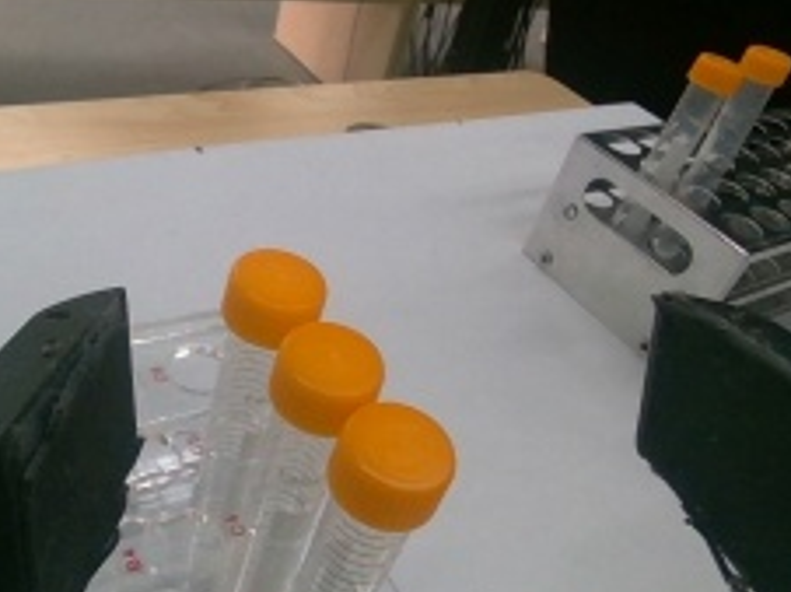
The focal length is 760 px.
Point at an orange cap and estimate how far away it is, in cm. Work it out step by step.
Pixel: (390, 464)
Edges: (364, 522), (419, 413)
Size in pixels = √((419 - 364)² + (522 - 413)²) = 122 px
Actual size ≈ 2.2 cm
Distance from the camera = focal length × actual size / size in pixels = 760 × 2.2 / 122 = 13.7 cm
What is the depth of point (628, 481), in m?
0.305
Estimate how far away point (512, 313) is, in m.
0.375
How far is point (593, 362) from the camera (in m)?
0.359
